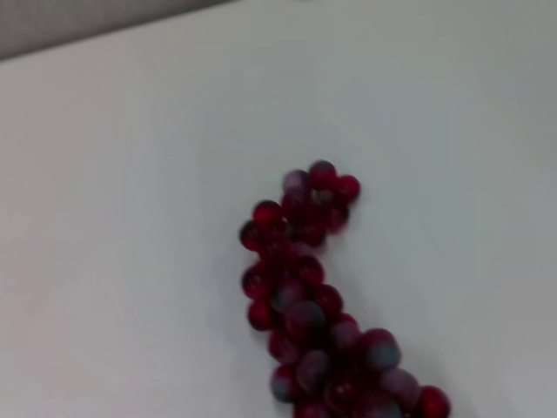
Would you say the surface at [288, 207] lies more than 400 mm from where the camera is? no
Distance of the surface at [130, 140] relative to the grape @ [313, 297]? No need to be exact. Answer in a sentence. The grape @ [313, 297] and the surface at [130, 140] sit about 189 mm from each other.
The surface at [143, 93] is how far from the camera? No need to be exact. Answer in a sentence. From the lens, the surface at [143, 93] is about 396 mm away.
